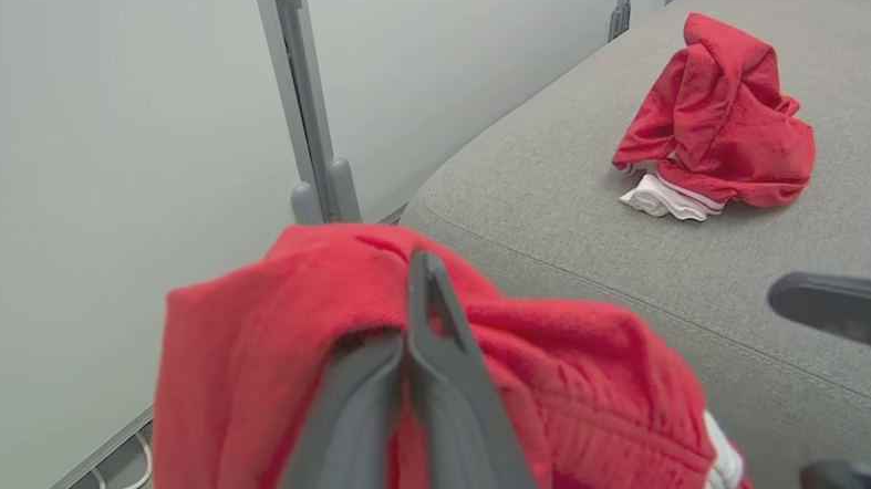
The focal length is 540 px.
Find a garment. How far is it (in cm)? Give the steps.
Pixel: (715, 135)
Edge pixels: (653, 86), (812, 166)
Span in the image = √((812 − 653)² + (166 − 86)²) = 178 px
True span ≈ 14.0 cm
Depth = focal length × true span ÷ span in the image = 540 × 14.0 ÷ 178 = 42.5 cm
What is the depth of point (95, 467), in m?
0.706
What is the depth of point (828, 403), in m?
0.340
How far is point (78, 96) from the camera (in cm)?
50.7
